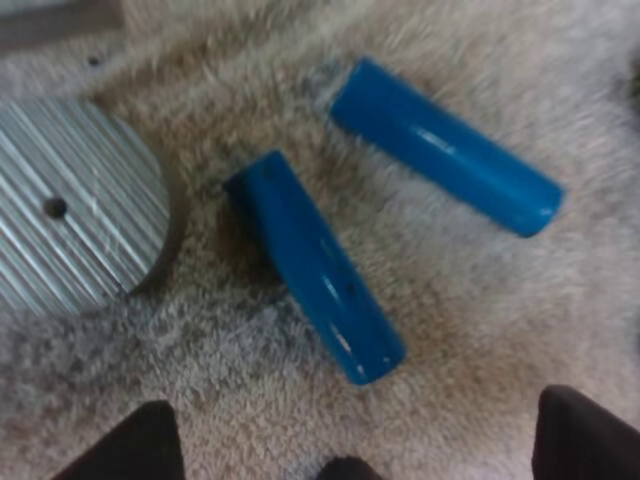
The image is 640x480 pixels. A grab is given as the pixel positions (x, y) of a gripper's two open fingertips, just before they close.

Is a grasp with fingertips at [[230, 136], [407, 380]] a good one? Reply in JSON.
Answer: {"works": true}

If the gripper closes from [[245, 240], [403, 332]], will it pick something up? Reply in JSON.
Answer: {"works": false, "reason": "finger_hits_object"}

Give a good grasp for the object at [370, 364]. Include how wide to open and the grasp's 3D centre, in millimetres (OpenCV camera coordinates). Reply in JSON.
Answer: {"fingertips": [[250, 308], [376, 227]], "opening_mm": 41, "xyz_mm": [-5, 4, 166]}

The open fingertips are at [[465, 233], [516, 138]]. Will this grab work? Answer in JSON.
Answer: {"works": true}

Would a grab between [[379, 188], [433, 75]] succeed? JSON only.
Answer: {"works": true}

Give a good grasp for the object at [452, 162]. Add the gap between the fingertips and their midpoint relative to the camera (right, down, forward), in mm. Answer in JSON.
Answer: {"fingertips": [[401, 215], [477, 92]], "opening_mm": 40, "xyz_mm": [30, -27, 169]}

